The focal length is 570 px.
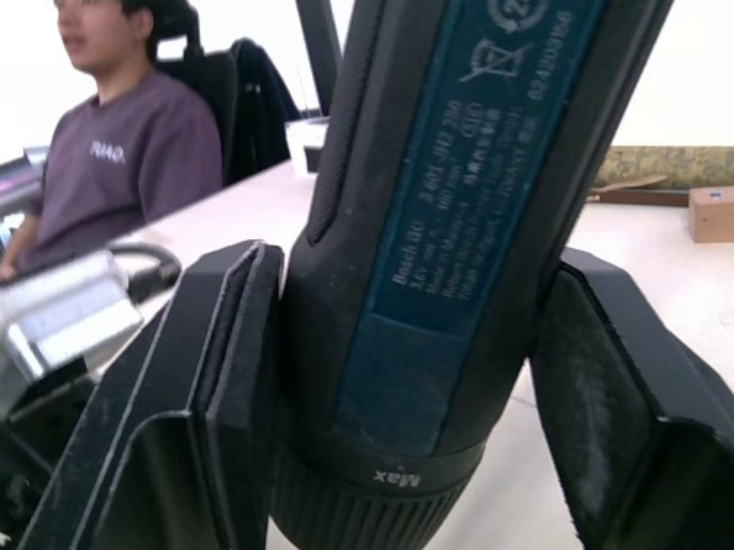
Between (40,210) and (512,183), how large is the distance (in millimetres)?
1257

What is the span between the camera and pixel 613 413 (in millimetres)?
65

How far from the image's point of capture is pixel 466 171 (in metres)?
0.06

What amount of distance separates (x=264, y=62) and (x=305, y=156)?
39.0 centimetres

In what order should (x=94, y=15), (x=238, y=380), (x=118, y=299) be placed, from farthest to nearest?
(x=94, y=15), (x=118, y=299), (x=238, y=380)

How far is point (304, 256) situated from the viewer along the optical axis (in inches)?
3.04

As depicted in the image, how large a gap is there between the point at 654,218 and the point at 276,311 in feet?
1.42

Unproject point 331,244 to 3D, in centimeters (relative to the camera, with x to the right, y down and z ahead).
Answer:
(-0.4, -0.4, 7.1)

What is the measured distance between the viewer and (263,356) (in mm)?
66

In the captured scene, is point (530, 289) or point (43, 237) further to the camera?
point (43, 237)

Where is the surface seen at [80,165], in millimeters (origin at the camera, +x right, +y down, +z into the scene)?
(-497, -190, 955)

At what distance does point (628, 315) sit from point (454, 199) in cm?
2.5

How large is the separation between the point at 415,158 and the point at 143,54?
106.0 cm

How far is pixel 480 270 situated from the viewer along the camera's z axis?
0.226 ft

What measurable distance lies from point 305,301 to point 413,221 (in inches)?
0.79

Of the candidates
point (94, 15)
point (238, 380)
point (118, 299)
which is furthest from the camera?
point (94, 15)

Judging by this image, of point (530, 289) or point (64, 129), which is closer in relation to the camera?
point (530, 289)

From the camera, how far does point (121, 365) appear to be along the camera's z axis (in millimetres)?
62

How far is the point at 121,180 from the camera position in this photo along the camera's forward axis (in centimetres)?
92.7

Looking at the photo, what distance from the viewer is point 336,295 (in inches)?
2.88

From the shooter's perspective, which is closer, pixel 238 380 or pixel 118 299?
pixel 238 380

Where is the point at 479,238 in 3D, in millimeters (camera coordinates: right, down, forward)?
(13, -4, 67)

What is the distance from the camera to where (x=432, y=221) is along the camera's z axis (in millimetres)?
66
